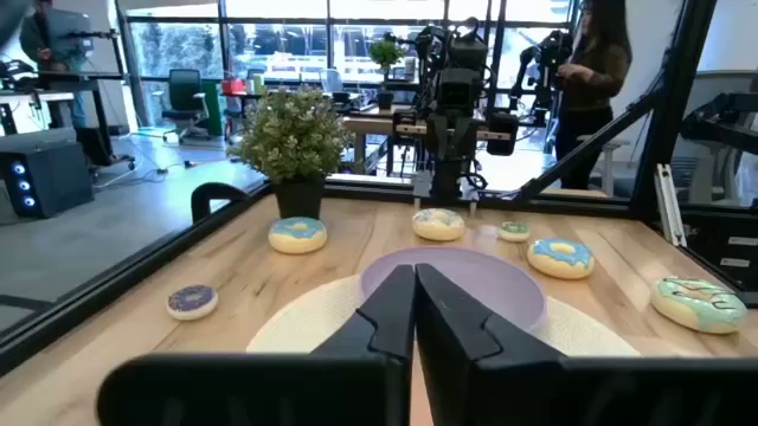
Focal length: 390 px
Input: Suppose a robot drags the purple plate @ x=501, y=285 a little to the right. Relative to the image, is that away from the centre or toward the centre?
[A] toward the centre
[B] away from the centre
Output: [B] away from the centre
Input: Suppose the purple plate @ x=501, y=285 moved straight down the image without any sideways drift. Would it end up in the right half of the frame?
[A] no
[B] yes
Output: [B] yes
